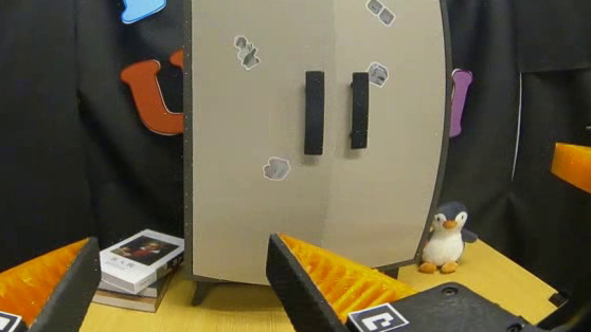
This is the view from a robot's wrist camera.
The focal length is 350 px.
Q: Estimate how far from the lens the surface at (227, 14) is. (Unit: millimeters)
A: 482 mm
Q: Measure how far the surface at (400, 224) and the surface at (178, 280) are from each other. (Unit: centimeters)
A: 59.5 cm
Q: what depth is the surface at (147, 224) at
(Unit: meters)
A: 1.233 m
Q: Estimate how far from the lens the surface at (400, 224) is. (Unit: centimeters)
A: 67.3 cm
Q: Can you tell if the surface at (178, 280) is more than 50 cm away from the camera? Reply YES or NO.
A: YES
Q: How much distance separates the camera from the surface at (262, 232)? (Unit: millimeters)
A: 606 mm
